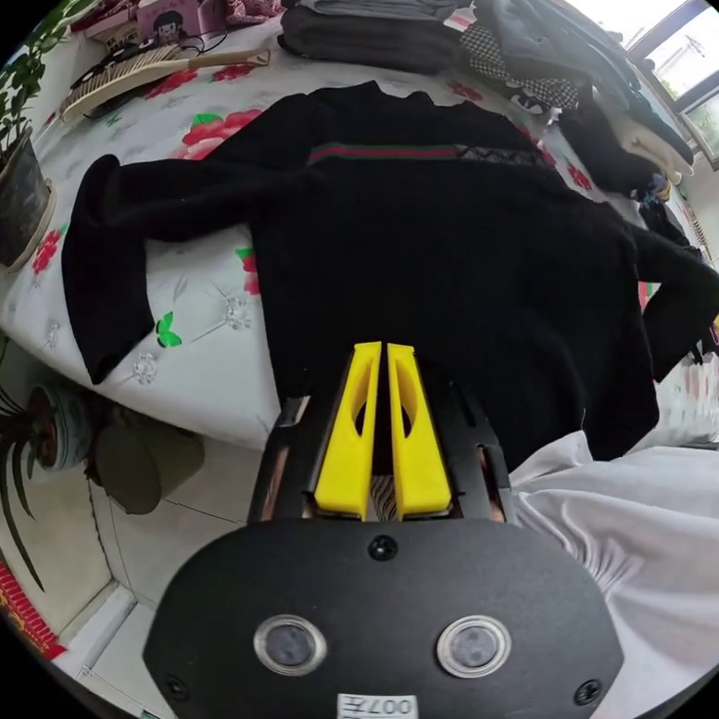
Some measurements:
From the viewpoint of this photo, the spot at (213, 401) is 9.6 in away.
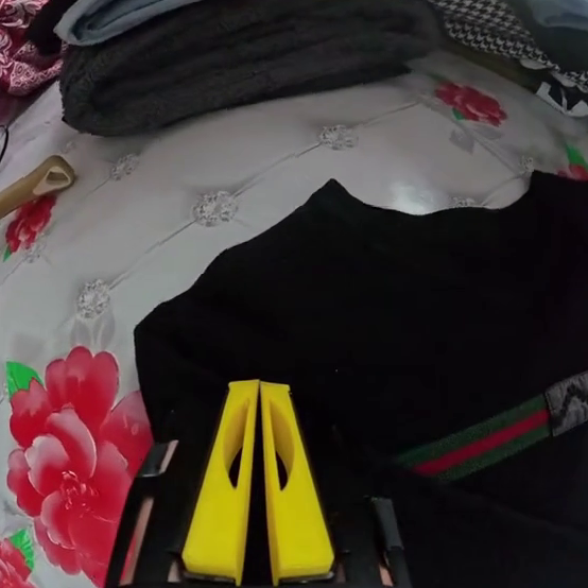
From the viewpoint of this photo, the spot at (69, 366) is 7.8 in away.
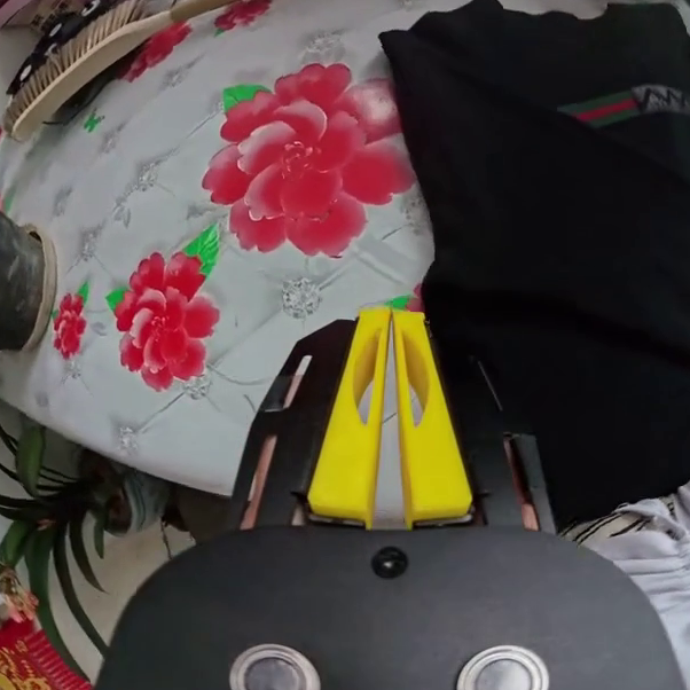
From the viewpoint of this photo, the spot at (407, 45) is 8.5 in away.
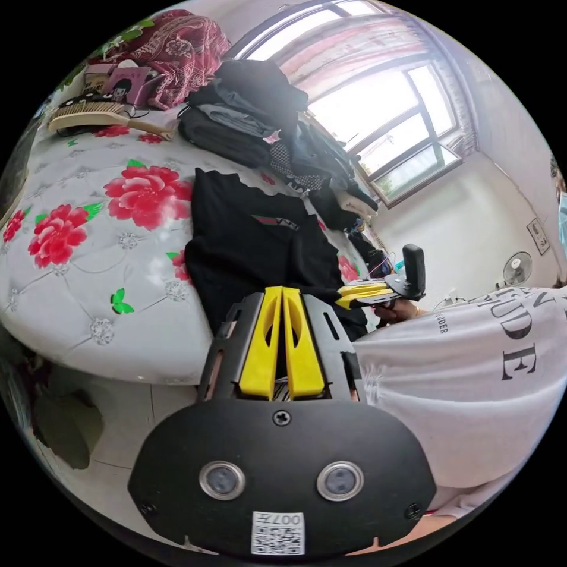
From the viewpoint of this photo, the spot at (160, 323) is 7.5 in away.
